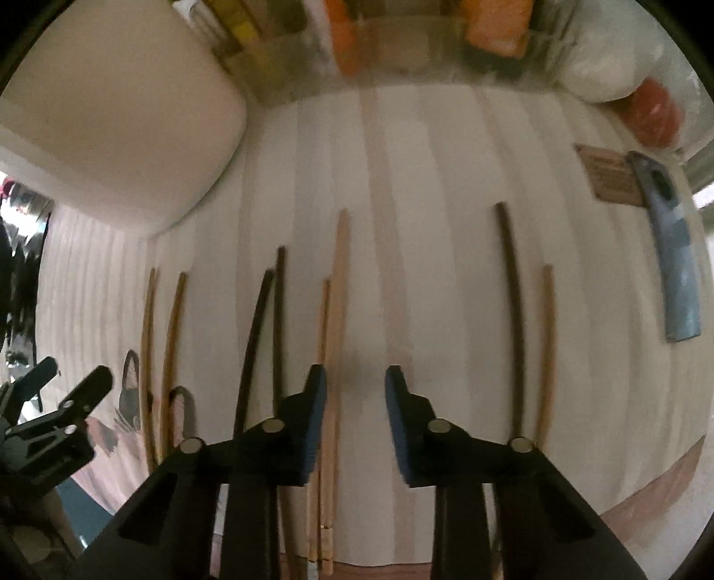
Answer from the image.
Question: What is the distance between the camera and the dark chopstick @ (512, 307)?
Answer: 12.5 cm

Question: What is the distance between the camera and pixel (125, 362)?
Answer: 16.9 cm

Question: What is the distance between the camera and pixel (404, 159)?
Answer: 14.5 cm

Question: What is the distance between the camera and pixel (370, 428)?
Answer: 13.2 cm

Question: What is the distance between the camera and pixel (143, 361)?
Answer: 16.2 cm

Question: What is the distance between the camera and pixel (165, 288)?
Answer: 16.7 cm

